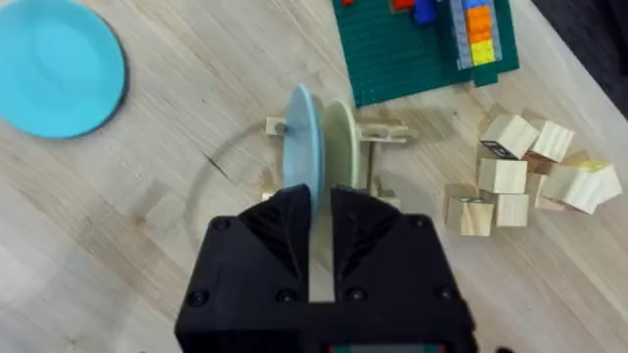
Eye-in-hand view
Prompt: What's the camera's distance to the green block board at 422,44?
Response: 32.8 centimetres

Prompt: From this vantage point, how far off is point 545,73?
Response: 34.6 centimetres

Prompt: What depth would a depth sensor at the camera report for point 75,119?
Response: 30.4 centimetres

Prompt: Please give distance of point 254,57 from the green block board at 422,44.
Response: 15.2 centimetres

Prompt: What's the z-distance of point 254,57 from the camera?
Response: 31.8 centimetres

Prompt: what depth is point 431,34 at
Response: 32.7 centimetres

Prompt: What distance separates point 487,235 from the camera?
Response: 32.5 centimetres

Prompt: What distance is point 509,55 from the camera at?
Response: 33.8 centimetres

